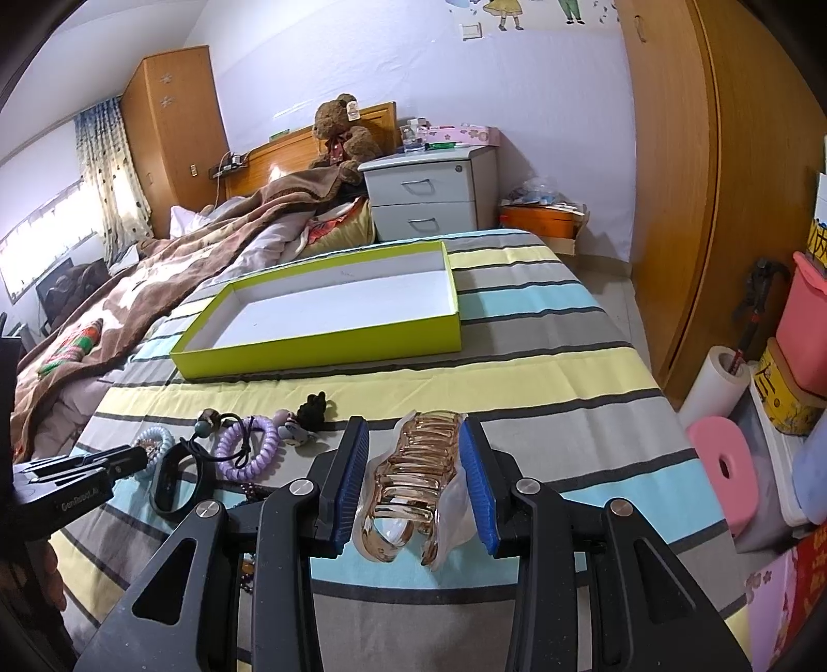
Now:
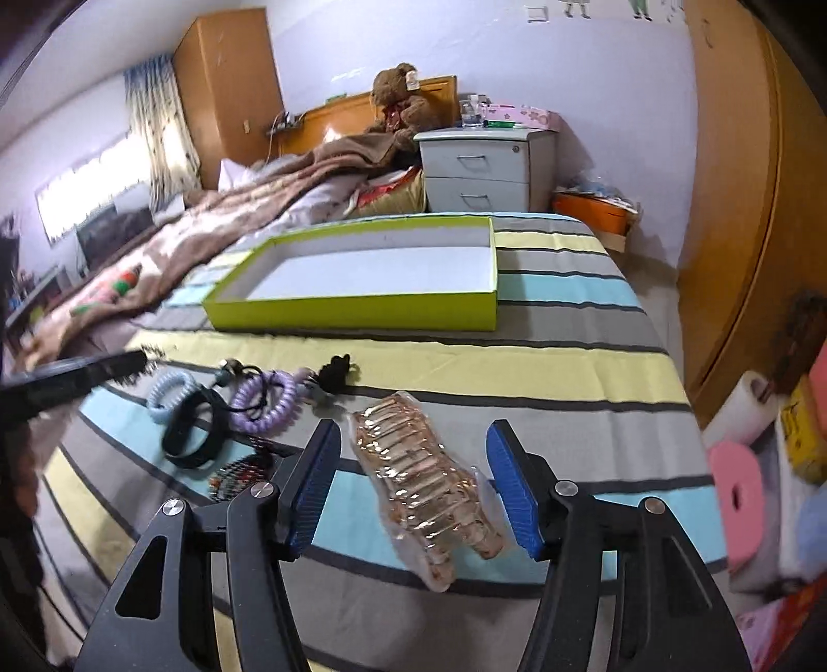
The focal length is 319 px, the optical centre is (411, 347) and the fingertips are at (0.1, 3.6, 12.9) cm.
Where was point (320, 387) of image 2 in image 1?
[300, 427]
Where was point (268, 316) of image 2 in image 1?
[237, 362]
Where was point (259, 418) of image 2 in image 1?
[244, 464]
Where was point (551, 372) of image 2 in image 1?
[521, 381]
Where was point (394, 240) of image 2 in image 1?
[351, 273]
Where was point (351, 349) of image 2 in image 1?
[325, 386]
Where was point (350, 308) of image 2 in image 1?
[318, 346]
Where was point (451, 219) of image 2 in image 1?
[404, 247]
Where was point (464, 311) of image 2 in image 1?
[429, 335]
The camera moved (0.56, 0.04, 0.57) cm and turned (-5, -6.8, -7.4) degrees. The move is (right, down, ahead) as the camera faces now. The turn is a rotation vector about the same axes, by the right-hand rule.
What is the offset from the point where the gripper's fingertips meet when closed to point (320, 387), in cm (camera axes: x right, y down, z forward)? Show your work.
Match in image 1: (300, 427)
Lens distortion: too large to triangulate
Estimated depth ≈ 18.7 cm
Right of the camera ≈ -5.5 cm
Down from the camera ≈ 2.4 cm
From the fingertips = (right, down, depth) - fingertips = (-5.5, 2.4, 18.7) - (0.1, 3.6, 12.9) = (-5.6, -1.2, 5.8) cm
Between the fingers? no
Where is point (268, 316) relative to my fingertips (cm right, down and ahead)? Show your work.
Match in image 1: (237, 362)
Lens distortion: too large to triangulate
Estimated depth ≈ 25.4 cm
Right of the camera ≈ -12.3 cm
Down from the camera ≈ -2.7 cm
From the fingertips = (right, down, depth) - fingertips = (-12.3, -2.7, 25.4) - (0.1, 3.6, 12.9) = (-12.4, -6.3, 12.5) cm
Between the fingers? no
